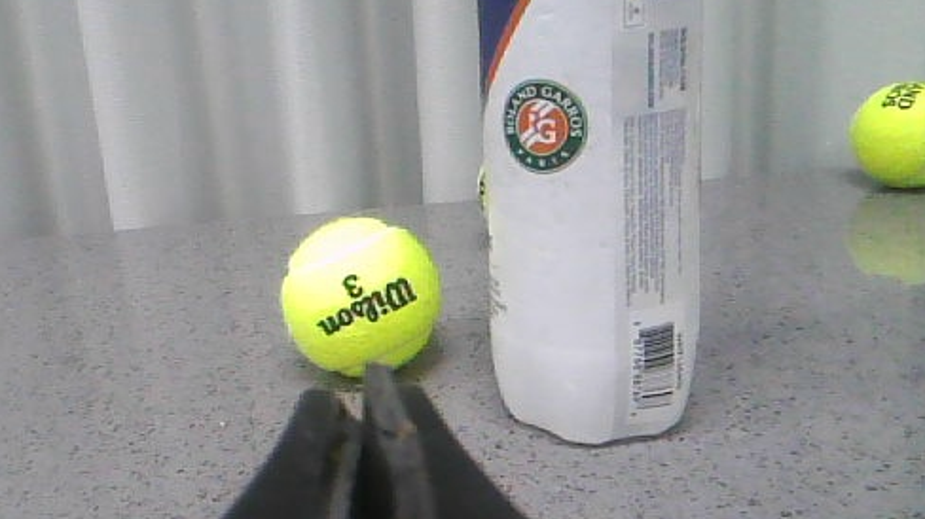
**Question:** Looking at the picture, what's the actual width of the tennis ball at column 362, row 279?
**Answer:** 64 mm

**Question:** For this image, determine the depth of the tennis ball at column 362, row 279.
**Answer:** 369 mm

